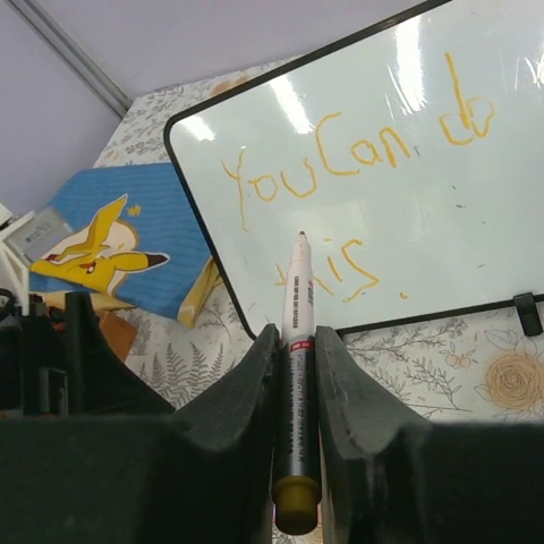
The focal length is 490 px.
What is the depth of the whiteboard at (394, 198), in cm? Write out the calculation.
True span: about 20.9 cm
Endpoints: (367, 30), (414, 320)
Span in the image = sqrt((414 - 367)^2 + (320 - 30)^2) = 294 px
Depth = focal length * true span / span in the image = 490 * 20.9 / 294 = 34.8 cm
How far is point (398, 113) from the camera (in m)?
0.326
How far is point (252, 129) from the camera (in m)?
0.366
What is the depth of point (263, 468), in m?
0.082
